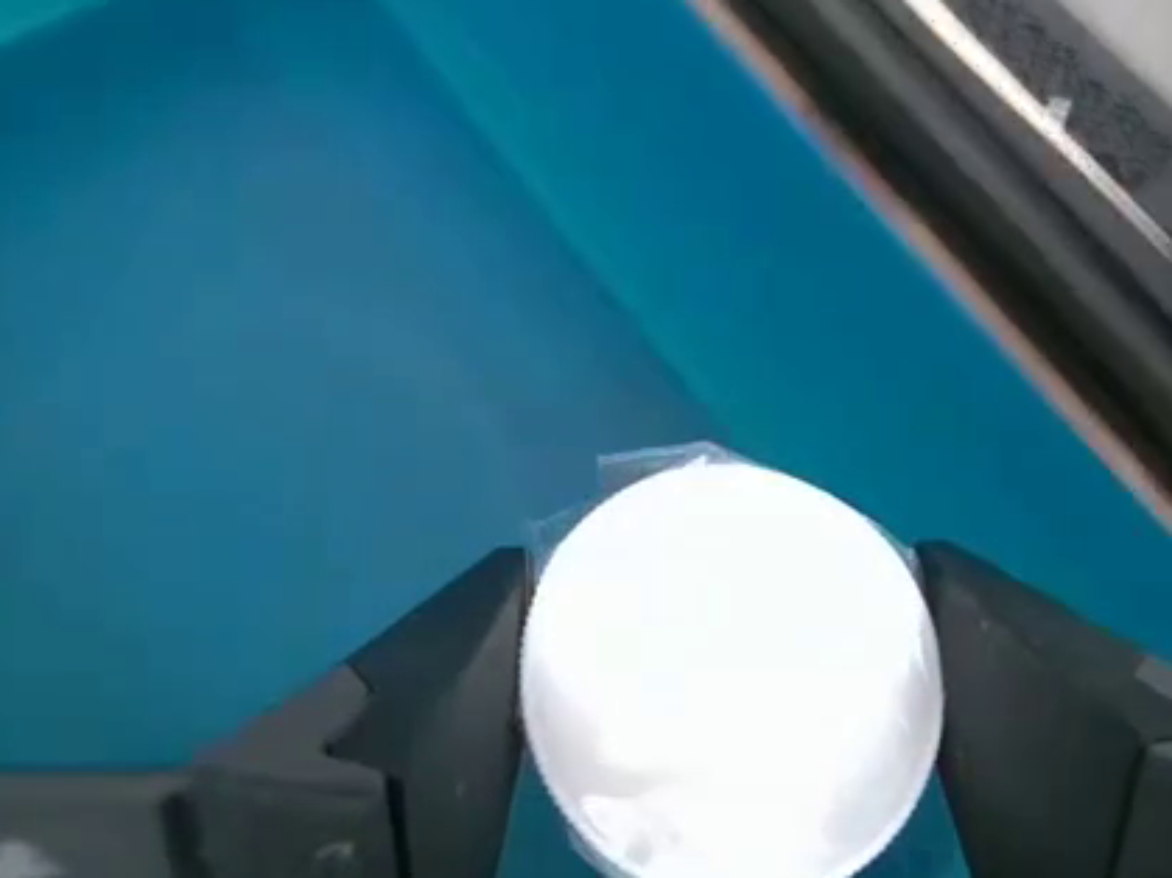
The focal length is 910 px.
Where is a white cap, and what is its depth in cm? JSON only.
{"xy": [728, 641], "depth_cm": 8.8}
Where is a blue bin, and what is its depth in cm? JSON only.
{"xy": [255, 222], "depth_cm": 17.1}
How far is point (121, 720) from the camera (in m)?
0.146
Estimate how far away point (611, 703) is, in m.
0.086
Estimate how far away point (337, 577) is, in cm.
15.6
